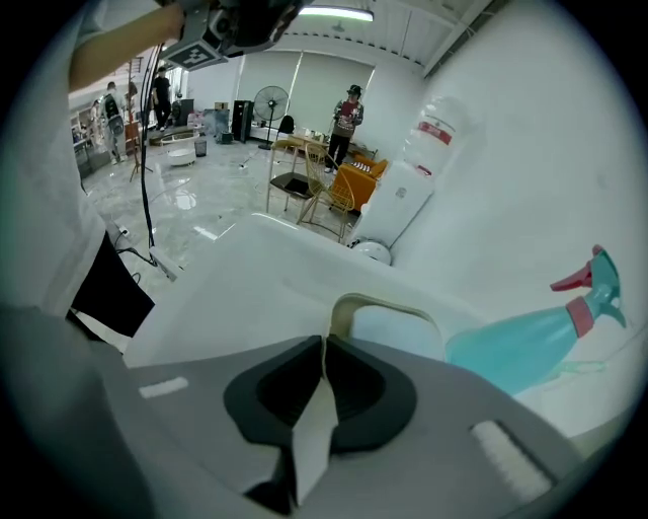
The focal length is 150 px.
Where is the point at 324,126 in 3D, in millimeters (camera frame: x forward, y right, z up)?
(3010, -2, 3250)

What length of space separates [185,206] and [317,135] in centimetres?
343.3

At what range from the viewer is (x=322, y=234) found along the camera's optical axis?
57.99 inches

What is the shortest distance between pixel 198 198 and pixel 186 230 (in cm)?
54.0

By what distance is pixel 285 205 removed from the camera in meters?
1.61

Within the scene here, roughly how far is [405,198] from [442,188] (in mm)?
226

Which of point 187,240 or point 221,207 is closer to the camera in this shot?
point 187,240

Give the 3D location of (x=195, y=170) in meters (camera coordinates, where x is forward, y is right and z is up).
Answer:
(1.642, -1.864, 1.302)

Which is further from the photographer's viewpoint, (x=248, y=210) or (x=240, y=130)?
(x=240, y=130)

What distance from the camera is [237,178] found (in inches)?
68.24

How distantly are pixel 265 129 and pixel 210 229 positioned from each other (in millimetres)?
3728

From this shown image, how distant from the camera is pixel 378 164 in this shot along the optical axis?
2.40 metres

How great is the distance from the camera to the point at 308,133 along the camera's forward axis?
3.15 metres

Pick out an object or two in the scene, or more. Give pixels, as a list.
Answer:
- spray bottle [527,335]

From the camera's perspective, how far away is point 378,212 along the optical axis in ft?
3.13

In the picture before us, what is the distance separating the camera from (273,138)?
128.36 inches

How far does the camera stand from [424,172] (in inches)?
29.06

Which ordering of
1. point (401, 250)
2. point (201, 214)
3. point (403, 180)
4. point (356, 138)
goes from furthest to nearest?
point (356, 138)
point (201, 214)
point (401, 250)
point (403, 180)
